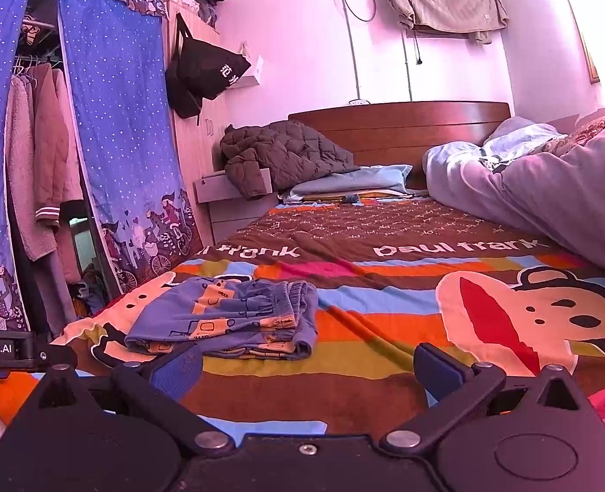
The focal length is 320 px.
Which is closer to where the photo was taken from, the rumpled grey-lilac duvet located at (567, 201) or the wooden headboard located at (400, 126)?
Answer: The rumpled grey-lilac duvet
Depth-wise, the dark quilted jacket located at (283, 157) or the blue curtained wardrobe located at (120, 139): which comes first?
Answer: The blue curtained wardrobe
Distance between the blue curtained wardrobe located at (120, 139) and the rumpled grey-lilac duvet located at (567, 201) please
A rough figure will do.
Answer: Approximately 4 ft
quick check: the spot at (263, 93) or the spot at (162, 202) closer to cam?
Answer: The spot at (162, 202)
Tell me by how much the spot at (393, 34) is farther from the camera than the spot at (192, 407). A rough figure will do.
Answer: Approximately 5 ft
